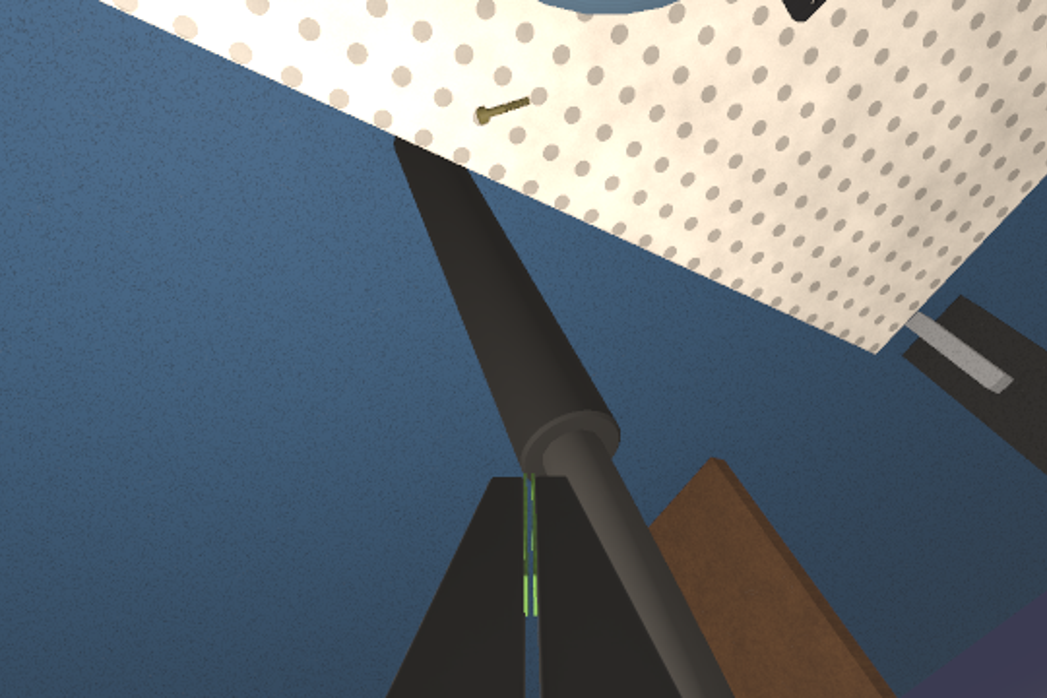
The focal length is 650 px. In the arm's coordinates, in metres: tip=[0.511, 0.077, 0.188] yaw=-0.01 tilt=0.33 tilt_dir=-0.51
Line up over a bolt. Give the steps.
Bolt: pixel (499, 109)
Spot straight below the gripper: (369, 86)
Error right in the picture ≈ 0.069 m
Error up in the picture ≈ -0.017 m
Picture right, in the arm's axes = (cos(yaw), sin(yaw)) = (cos(-0.01), sin(-0.01)) = (1.000, -0.010)
Picture up, in the arm's axes = (-sin(yaw), cos(yaw)) = (0.010, 1.000)
Move = error right × picture right + error up × picture up = 0.069 × (1.000, -0.010) + (-0.017) × (0.010, 1.000) = (0.069, -0.018) m
New position = tip + move = (0.511, 0.077) + (0.069, -0.018) = (0.580, 0.059) m
Length of the move = √(0.069² + (-0.018)²) = 0.071 m
Lined up before moving (within 0.02 m)? 0.071 ≥ 0.02, so no
